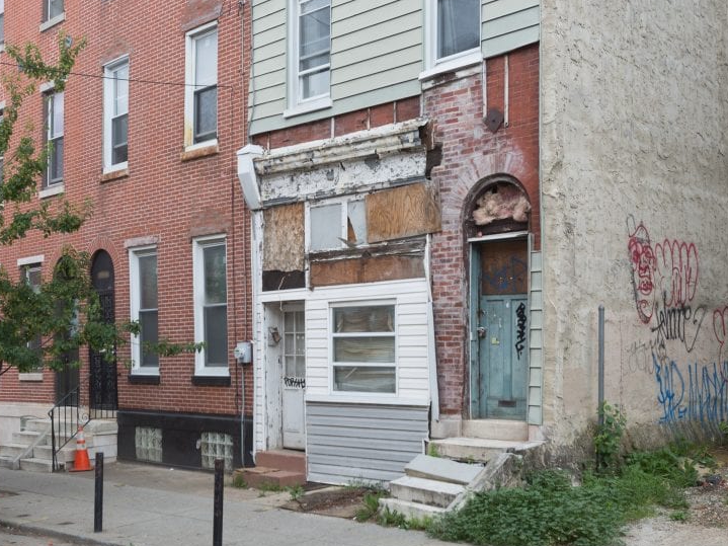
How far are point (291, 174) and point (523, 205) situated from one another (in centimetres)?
400

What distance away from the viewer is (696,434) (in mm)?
12809

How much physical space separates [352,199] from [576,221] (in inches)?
129

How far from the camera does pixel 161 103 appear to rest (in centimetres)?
1652

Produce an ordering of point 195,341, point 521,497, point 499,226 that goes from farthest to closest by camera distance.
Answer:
point 195,341, point 499,226, point 521,497

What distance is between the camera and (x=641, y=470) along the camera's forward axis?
36.7ft

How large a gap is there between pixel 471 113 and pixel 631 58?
2114mm

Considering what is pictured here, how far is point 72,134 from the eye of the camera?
731 inches

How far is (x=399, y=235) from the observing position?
1251cm

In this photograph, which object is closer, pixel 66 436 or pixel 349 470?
pixel 349 470

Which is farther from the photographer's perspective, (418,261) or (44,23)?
(44,23)

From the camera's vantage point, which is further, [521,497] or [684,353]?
[684,353]

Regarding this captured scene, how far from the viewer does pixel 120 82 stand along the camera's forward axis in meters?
17.7

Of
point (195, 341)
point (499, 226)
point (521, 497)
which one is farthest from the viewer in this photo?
point (195, 341)

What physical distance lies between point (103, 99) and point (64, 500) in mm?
7736

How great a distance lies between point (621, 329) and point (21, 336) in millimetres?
7963

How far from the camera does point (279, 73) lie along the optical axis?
1438 cm

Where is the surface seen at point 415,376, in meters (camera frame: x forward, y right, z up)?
(12.02, 0.61, -1.22)

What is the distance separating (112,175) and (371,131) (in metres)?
6.47

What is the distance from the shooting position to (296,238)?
1393cm

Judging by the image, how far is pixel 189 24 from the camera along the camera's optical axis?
15.9 metres

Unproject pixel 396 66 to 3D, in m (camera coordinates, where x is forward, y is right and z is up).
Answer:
(12.65, 0.41, 2.60)

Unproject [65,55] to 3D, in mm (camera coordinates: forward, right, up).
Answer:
(13829, -4138, 3015)
